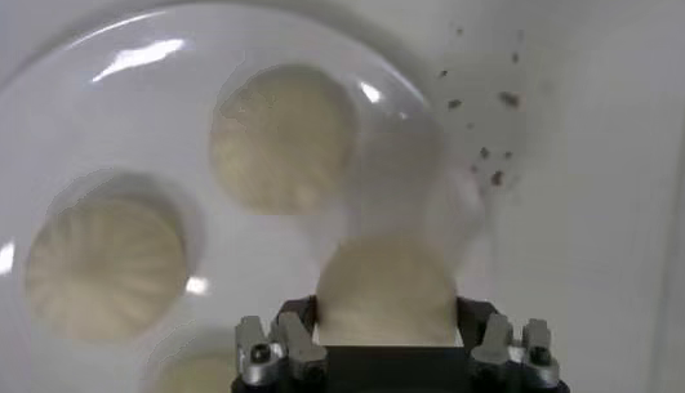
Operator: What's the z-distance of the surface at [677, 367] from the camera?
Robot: roughly 0.322 m
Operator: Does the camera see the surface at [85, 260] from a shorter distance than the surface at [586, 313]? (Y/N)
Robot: Y
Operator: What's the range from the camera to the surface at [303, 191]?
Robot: roughly 0.261 m
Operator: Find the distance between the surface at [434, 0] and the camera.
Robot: roughly 0.284 m
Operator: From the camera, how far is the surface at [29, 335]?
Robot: roughly 0.252 m
